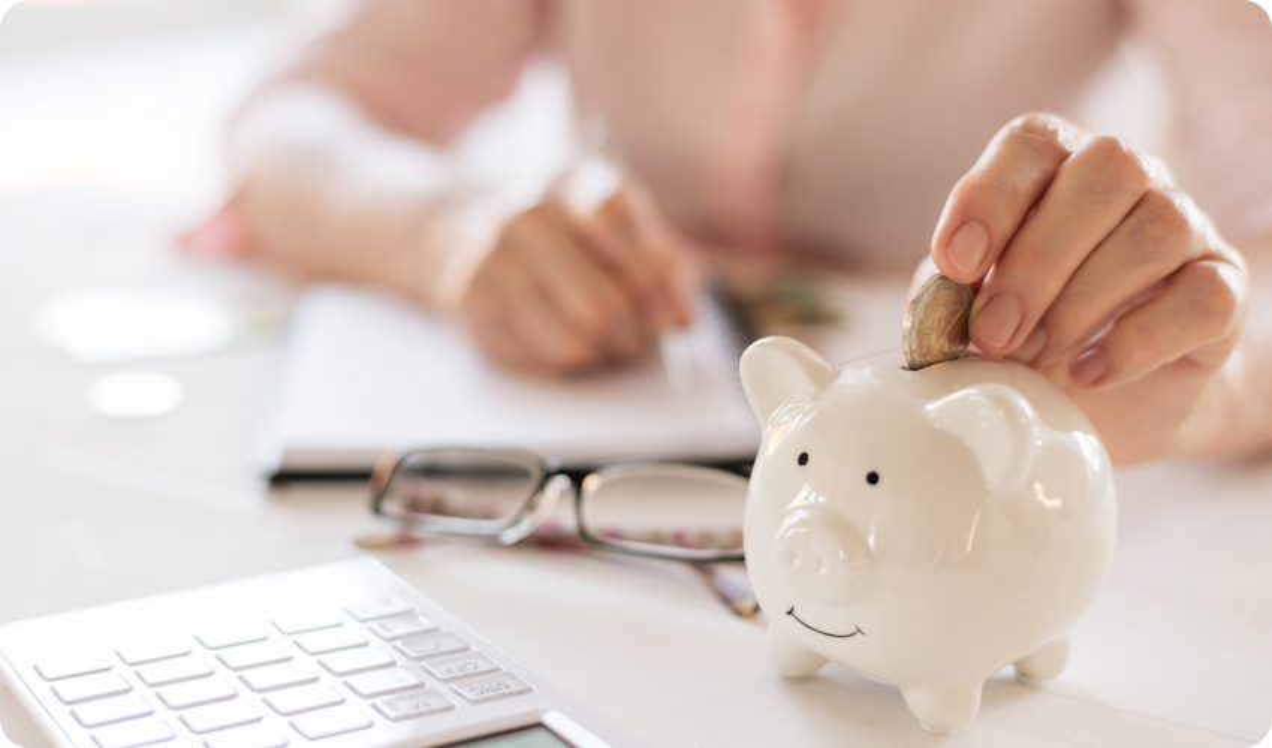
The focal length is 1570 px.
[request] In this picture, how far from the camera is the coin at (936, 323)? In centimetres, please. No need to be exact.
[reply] Approx. 38 cm
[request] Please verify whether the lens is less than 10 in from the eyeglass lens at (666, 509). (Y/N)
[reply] N
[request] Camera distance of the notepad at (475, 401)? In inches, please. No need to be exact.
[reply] Approx. 23 in
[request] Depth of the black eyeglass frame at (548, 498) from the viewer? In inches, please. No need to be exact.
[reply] Approx. 20 in
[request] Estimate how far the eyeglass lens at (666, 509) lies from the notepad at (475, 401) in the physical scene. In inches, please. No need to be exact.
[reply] Approx. 4 in
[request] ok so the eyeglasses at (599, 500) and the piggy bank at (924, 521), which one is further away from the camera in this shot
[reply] The eyeglasses
